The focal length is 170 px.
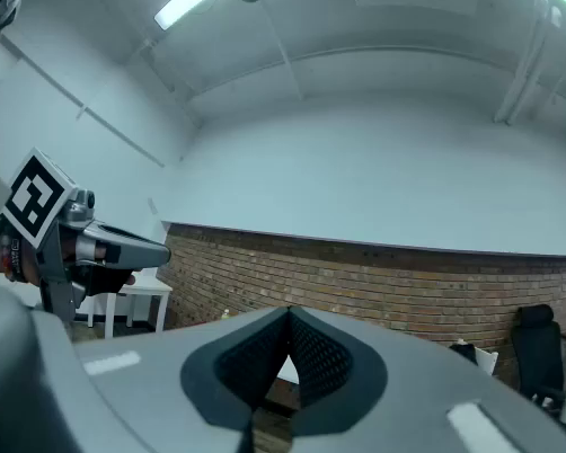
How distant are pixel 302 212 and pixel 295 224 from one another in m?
0.107

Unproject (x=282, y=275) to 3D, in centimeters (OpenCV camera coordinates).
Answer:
(-0.6, 38.5, 130.7)

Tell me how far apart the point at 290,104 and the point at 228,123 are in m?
0.908

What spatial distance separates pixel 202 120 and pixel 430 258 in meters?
3.358

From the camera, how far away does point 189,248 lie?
180.9 centimetres

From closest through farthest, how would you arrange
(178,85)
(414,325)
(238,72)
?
(414,325) < (238,72) < (178,85)

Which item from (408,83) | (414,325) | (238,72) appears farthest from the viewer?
(238,72)

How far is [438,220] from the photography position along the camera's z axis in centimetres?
87.0

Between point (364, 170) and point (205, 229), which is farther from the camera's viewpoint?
point (205, 229)

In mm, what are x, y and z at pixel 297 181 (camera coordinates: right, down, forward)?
(113, -364, 1360)

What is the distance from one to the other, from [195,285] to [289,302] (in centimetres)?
102.1

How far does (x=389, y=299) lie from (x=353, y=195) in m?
0.762

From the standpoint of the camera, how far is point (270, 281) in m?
1.330

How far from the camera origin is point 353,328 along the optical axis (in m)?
0.074

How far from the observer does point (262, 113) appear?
1.873m

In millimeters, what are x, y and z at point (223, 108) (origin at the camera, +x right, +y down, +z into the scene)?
(-868, -1687, 2110)

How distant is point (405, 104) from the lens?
119.3 centimetres

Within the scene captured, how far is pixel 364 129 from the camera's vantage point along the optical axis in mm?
1275

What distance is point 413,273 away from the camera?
0.952 m

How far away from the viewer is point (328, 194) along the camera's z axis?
1221 mm

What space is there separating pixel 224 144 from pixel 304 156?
3.647 feet

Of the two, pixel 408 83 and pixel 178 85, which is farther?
pixel 178 85

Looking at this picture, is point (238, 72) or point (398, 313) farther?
point (238, 72)
